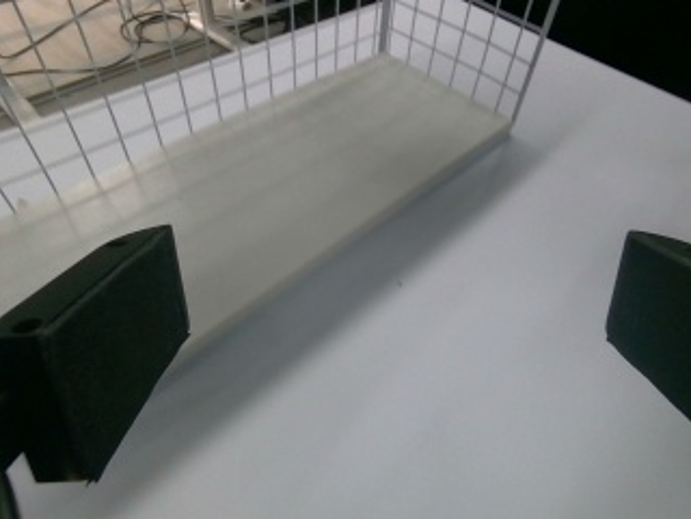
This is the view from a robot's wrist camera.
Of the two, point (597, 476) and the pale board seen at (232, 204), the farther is the pale board seen at (232, 204).
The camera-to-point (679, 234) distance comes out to 0.337 metres.
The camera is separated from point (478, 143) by 0.365 metres.
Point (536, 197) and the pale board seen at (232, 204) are 0.225 metres apart.
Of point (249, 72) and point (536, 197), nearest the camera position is point (536, 197).
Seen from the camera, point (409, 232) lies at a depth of 0.321 metres.
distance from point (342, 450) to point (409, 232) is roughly 0.153 metres
